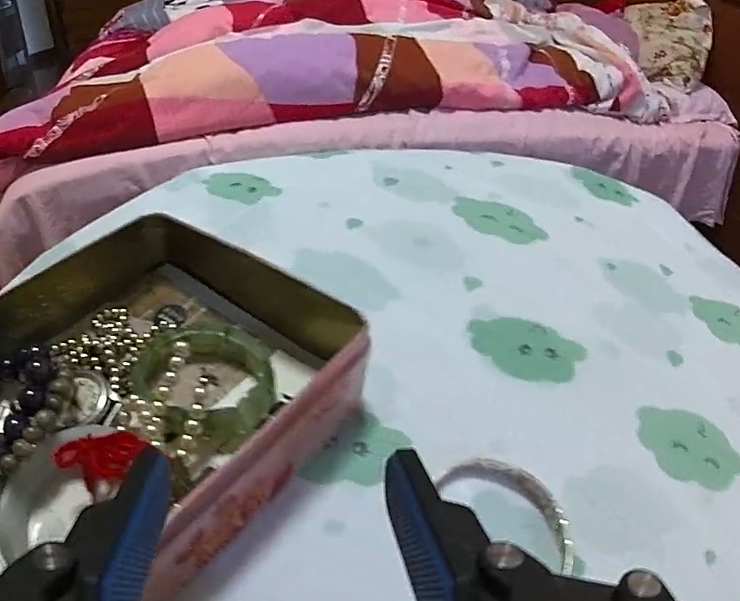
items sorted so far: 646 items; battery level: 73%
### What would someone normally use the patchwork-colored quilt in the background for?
It is normally used to keep warm while sleeping in bed.

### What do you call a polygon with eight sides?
A polygon with eight sides is called an octagon.

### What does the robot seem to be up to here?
It seems to be moving a bracelet into or out of a box of jewelry.

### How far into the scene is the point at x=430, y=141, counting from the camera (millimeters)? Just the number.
893

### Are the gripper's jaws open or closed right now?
They are open.

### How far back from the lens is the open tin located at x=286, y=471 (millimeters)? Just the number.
179

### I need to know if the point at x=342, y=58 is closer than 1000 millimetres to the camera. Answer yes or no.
Yes

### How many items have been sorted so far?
So far, 646 items have been sorted.

